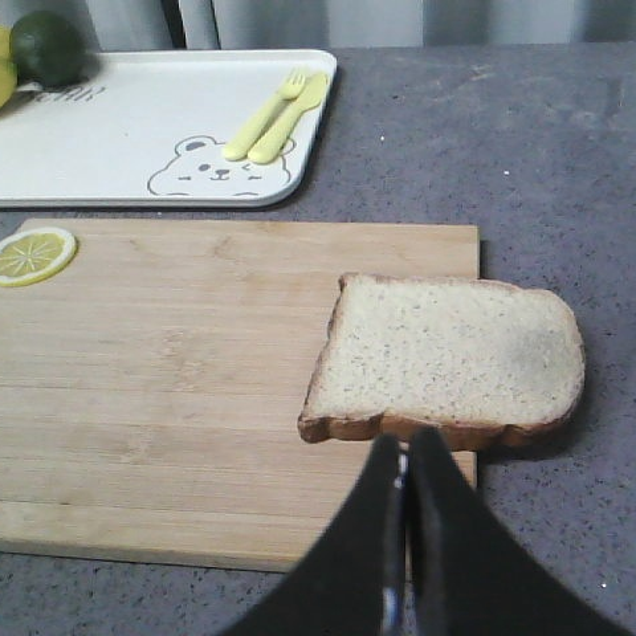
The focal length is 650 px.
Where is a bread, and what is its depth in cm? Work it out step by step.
Pixel: (477, 361)
Opposite edges: (319, 356), (584, 371)
Apparent size = √((584 - 319)² + (371 - 356)²) = 265 px
Physical size ≈ 13.7 cm
Distance = focal length · physical size / apparent size = 650 · 13.7 / 265 = 33.6 cm
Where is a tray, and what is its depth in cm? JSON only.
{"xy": [135, 135], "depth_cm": 58.5}
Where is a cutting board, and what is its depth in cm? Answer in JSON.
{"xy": [147, 371], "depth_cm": 36.7}
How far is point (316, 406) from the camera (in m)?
0.322
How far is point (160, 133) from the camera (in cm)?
58.8
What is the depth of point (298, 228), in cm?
45.4
